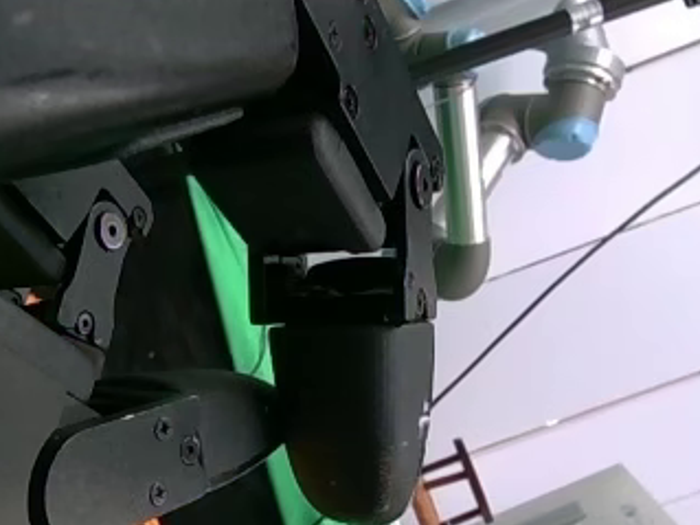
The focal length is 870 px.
Q: Tell which is farther away: point [119, 504] or point [497, 218].
[1] point [497, 218]
[2] point [119, 504]
A: 1
Q: Tell which is farther away: point [84, 36] or point [659, 466].
[1] point [84, 36]
[2] point [659, 466]
A: 2
Q: Tell which is farther away: point [481, 310] or point [86, 523].
[1] point [481, 310]
[2] point [86, 523]
A: 1
Q: In this picture, how far from the camera is point [698, 207]?
[1] 7.1 ft
[2] 3.8 ft
[3] 2.0 ft
A: 1
Q: Distance between point [119, 504] and point [698, 207] please
[1] 3.7 ft
[2] 7.3 ft
[3] 1.9 ft
A: 2
